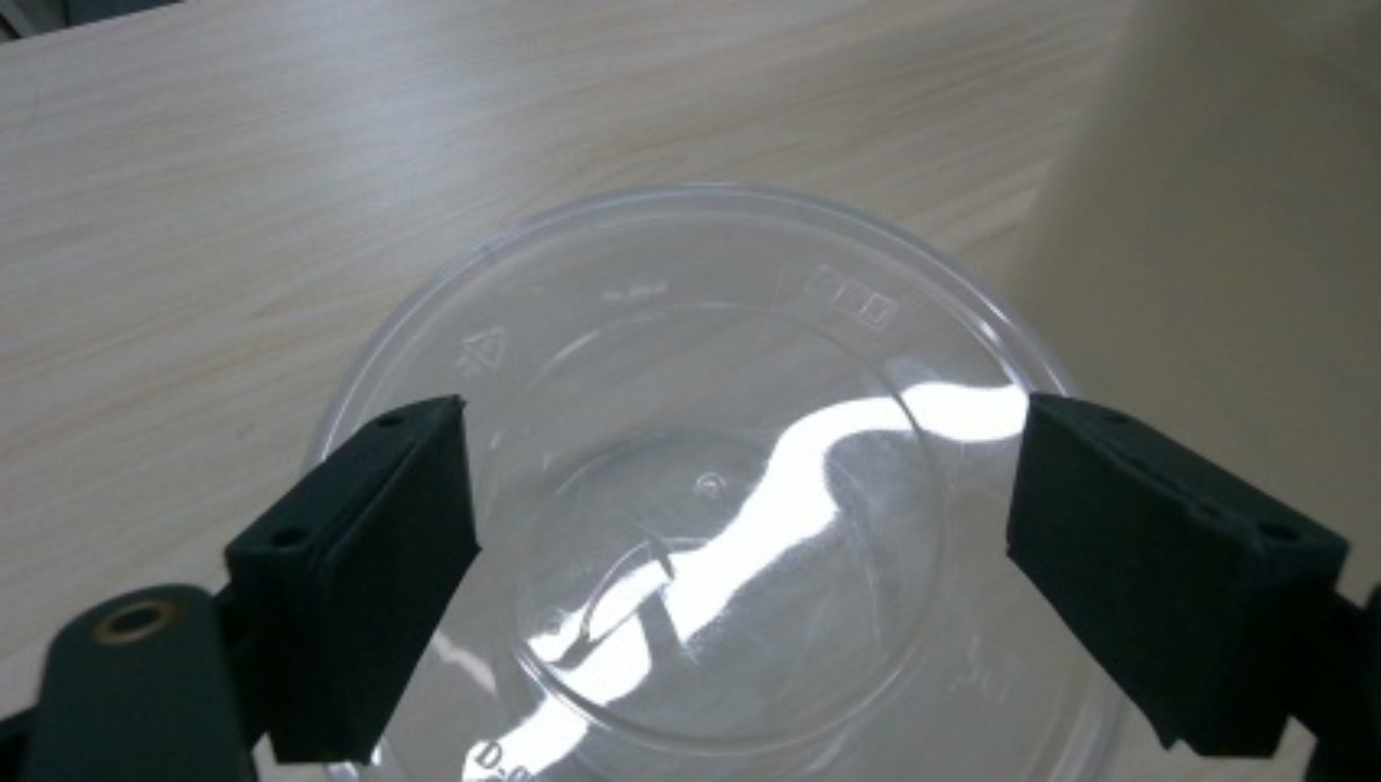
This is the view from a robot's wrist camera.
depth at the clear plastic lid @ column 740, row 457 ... 18 cm
